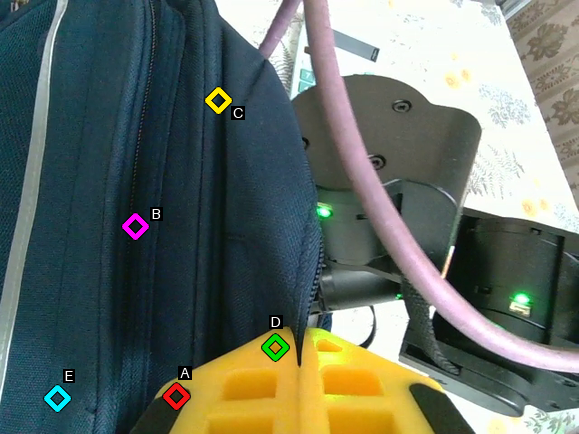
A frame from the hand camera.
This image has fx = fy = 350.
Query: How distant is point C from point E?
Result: 11.6 cm
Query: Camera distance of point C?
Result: 12.9 cm
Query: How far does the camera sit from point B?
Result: 12.8 cm
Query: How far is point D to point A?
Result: 2.5 cm
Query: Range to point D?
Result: 8.1 cm
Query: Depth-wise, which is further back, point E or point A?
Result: Point E
